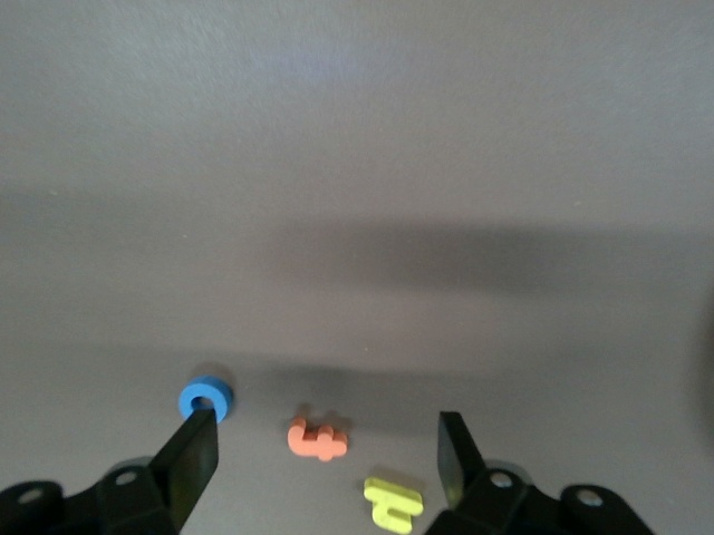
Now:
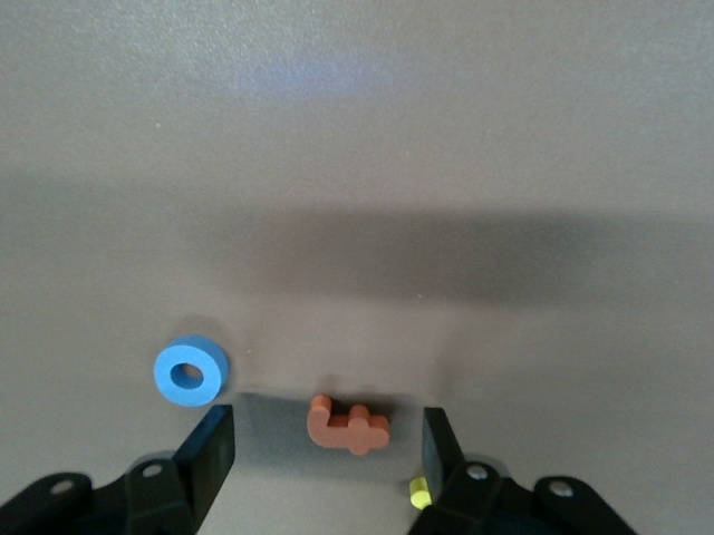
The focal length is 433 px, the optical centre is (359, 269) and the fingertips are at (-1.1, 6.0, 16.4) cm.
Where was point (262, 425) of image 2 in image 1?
[256, 439]
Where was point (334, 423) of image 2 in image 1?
[307, 438]
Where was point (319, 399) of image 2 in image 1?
[296, 420]
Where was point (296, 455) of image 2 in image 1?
[280, 461]
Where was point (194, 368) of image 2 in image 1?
[207, 399]
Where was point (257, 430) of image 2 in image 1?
[251, 443]
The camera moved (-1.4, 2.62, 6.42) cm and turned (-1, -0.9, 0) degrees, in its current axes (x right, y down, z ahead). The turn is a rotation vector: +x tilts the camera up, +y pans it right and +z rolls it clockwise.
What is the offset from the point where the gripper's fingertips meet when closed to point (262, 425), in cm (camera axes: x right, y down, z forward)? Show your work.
In image 1: (256, 439)
Lens distortion: small
Without the rotation = (256, 439) rotated by (1, 0.9, 0) degrees = (264, 430)
Disparity in y = 430 − 425 = 5 px, too small to triangulate
Depth by eye ≈ 16.5 cm
Right of the camera = (x − centre x) × depth ÷ focal length = (262 − 359) × 16.5 ÷ 433 = -3.7 cm
Down from the camera = (y − centre y) × depth ÷ focal length = (425 − 269) × 16.5 ÷ 433 = 5.9 cm
Offset = (right, down, depth) − fingertips = (-3.7, 5.9, 16.5) − (-1.1, 6.0, 16.4) = (-2.6, -0.1, 0.1) cm
If I closed now, would that point be between the fingertips? maybe
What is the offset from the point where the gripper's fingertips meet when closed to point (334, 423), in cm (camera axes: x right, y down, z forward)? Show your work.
In image 1: (307, 438)
Lens distortion: small
Without the rotation = (307, 438) rotated by (1, 0.9, 0) degrees = (314, 429)
Disparity in x = 314 − 334 = -20 px
Pixels from centre = 314 − 359 = -45 px
Depth = (focal length × move right − pixels from centre × move ahead) ÷ disparity = (433 × (-1.4) − (-45) × 6.42) ÷ (-20) = (-606.2 − (-288.9)) ÷ (-20) = -317.3 ÷ (-20) = 15.9 cm
Right of the camera = (x − centre x) × depth ÷ focal length = (334 − 359) × 15.9 ÷ 433 = -0.9 cm
Down from the camera = (y − centre y) × depth ÷ focal length = (423 − 269) × 15.9 ÷ 433 = 5.7 cm
Offset = (right, down, depth) − fingertips = (-0.9, 5.7, 15.9) − (-1.1, 6.0, 16.4) = (0.2, -0.3, -0.5) cm
If I closed now, would that point be between the fingertips? yes
